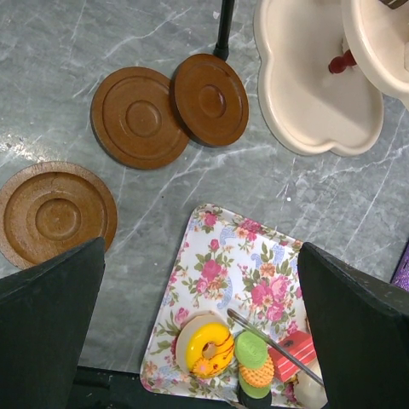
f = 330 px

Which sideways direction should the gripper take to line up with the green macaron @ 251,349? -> right
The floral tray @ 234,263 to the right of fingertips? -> yes
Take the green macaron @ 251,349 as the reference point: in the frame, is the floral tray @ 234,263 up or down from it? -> up
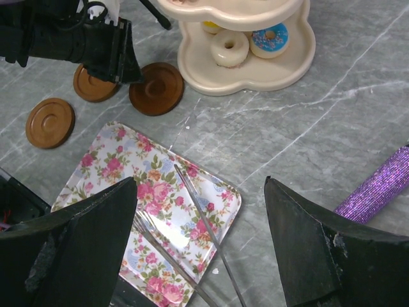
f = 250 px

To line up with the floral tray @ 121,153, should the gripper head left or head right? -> left
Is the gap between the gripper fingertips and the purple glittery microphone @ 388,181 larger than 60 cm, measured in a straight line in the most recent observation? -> no
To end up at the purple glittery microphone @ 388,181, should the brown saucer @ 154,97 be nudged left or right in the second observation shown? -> right
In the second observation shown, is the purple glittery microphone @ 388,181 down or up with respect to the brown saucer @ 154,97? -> down
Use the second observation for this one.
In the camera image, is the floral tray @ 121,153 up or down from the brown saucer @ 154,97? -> down
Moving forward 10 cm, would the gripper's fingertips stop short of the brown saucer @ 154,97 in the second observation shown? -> yes
